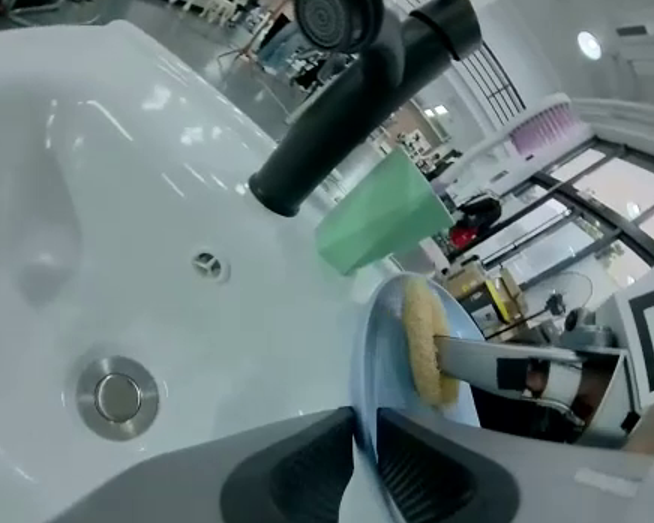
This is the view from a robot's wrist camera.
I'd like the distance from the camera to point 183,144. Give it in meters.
0.143
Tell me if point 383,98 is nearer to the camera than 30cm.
Yes
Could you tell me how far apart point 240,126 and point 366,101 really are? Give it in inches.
5.0
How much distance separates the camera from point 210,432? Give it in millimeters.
68
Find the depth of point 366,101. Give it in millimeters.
120
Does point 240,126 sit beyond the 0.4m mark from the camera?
No
